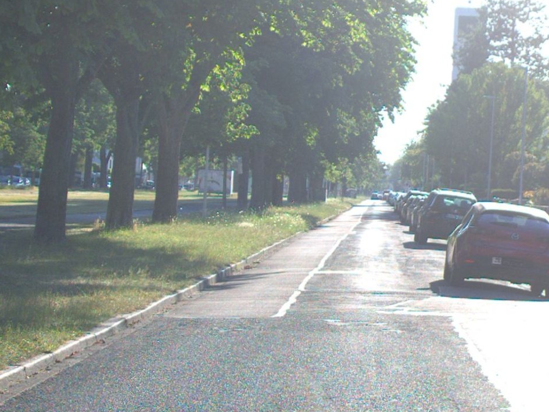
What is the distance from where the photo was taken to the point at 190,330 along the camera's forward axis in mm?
22343

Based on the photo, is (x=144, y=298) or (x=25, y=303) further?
(x=144, y=298)

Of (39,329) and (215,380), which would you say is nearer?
(215,380)

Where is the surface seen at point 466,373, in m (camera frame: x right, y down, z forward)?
(1.64, 1.42, 16.92)

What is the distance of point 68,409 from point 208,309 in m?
12.0

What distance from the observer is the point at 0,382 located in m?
14.8

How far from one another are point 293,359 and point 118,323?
4.17 meters

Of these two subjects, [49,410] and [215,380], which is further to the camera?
[215,380]

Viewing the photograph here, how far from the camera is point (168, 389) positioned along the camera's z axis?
51.2 ft

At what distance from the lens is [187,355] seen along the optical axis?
18927mm

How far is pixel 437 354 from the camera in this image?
61.7ft

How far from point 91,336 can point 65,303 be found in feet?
10.5

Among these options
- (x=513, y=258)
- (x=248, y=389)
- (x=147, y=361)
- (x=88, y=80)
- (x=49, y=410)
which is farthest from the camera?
(x=88, y=80)

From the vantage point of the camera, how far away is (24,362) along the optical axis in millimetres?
16421

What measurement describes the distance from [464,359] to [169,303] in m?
7.99

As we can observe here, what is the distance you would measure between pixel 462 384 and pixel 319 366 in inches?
78.4

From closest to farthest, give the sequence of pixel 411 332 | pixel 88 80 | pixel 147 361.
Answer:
pixel 147 361
pixel 411 332
pixel 88 80

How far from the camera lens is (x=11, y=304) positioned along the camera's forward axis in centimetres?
2253

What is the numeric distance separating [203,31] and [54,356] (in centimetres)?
2358

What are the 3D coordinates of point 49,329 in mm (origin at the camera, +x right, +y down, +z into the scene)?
(-2160, 1181, 19157)

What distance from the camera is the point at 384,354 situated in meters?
18.8

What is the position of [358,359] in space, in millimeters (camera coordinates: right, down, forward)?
(767, 1389, 18098)

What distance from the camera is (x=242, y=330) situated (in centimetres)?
2221
